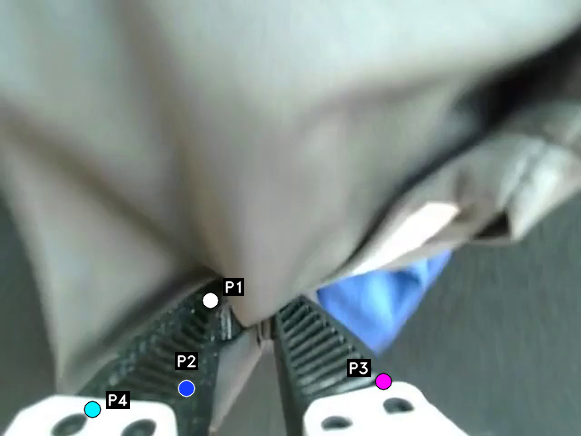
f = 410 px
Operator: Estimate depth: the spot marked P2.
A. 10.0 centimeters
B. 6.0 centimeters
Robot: A
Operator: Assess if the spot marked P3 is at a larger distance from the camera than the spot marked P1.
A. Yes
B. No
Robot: B
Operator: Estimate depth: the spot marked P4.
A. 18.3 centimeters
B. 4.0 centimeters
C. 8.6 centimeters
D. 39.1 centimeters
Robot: C
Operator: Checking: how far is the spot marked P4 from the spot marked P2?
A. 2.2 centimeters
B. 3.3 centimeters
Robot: A
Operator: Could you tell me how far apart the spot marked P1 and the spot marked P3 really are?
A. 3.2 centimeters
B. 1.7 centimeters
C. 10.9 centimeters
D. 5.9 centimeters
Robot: D
